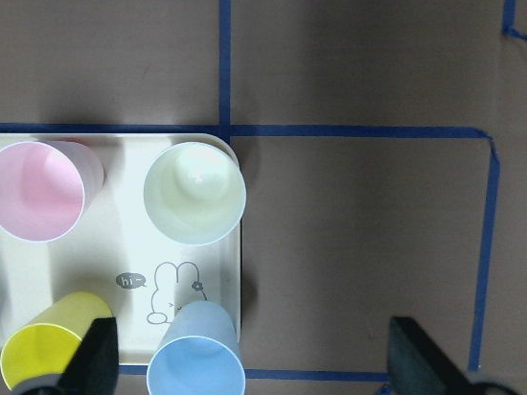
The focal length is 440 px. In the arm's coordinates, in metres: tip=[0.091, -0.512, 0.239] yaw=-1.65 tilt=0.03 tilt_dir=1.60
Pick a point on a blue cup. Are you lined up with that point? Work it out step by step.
Blue cup: pixel (195, 364)
Spot straight below the gripper: (245, 197)
Offset right in the image ≈ -0.049 m
Offset up in the image ≈ -0.154 m
Image right, in the arm's axes = (cos(yaw), sin(yaw)) = (cos(-1.65), sin(-1.65)) = (-0.079, -0.997)
Image up, in the arm's axes = (-sin(yaw), cos(yaw)) = (0.997, -0.079)
Move = offset right × image right + offset up × image up = -0.049 × (-0.079, -0.997) + (-0.154) × (0.997, -0.079) = (-0.150, 0.061) m
Goal = tip + move = (0.091, -0.512) + (-0.150, 0.061) = (-0.059, -0.451) m
Length of the move = √((-0.150)² + 0.061²) = 0.162 m
Lined up (within 0.02 m)? 0.162 ≥ 0.02, so no
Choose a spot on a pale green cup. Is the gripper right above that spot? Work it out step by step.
Pale green cup: pixel (195, 191)
Spot straight below the gripper: (245, 197)
Offset right in the image ≈ -0.046 m
Offset up in the image ≈ 0.007 m
Image right, in the arm's axes = (cos(yaw), sin(yaw)) = (cos(-1.65), sin(-1.65)) = (-0.079, -0.997)
Image up, in the arm's axes = (-sin(yaw), cos(yaw)) = (0.997, -0.079)
Move = offset right × image right + offset up × image up = -0.046 × (-0.079, -0.997) + 0.007 × (0.997, -0.079) = (0.011, 0.045) m
Goal = tip + move = (0.091, -0.512) + (0.011, 0.045) = (0.102, -0.467) m
Length of the move = √(0.011² + 0.045²) = 0.046 m
Lined up (within 0.02 m)? 0.046 ≥ 0.02, so no
